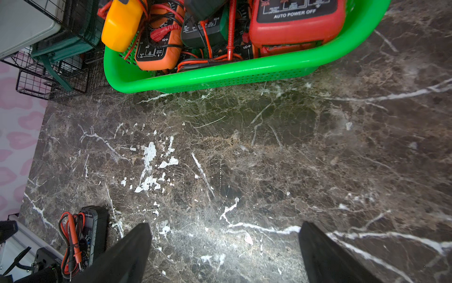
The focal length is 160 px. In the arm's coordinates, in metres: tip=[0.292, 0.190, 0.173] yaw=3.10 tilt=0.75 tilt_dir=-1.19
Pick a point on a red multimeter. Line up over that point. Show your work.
Red multimeter: at (286, 22)
Where the gripper would land: (262, 199)
Gap right in the image ≈ 0.046 m
Gap up in the image ≈ 0.165 m
Image right, in the arm's axes = (cos(yaw), sin(yaw)) = (cos(3.10), sin(3.10)) = (-0.999, 0.042)
Image up, in the arm's axes = (-sin(yaw), cos(yaw)) = (-0.042, -0.999)
Move = gap right * image right + gap up * image up = 0.046 * (-0.999, 0.042) + 0.165 * (-0.042, -0.999) = (-0.053, -0.163) m
New position = tip + move = (0.292, 0.190) + (-0.053, -0.163) = (0.239, 0.027) m
Distance to move = sqrt((-0.053)^2 + (-0.163)^2) = 0.171 m
Lined up before moving (within 0.02 m)? 0.171 >= 0.02, so no
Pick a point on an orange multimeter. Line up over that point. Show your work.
Orange multimeter: at (157, 56)
Where the gripper would land: (262, 199)
Gap right in the image ≈ -0.135 m
Gap up in the image ≈ 0.198 m
Image right, in the arm's axes = (cos(yaw), sin(yaw)) = (cos(3.10), sin(3.10)) = (-0.999, 0.042)
Image up, in the arm's axes = (-sin(yaw), cos(yaw)) = (-0.042, -0.999)
Move = gap right * image right + gap up * image up = -0.135 * (-0.999, 0.042) + 0.198 * (-0.042, -0.999) = (0.127, -0.203) m
New position = tip + move = (0.292, 0.190) + (0.127, -0.203) = (0.419, -0.013) m
Distance to move = sqrt(0.127^2 + (-0.203)^2) = 0.239 m
Lined up before moving (within 0.02 m)? 0.239 >= 0.02, so no
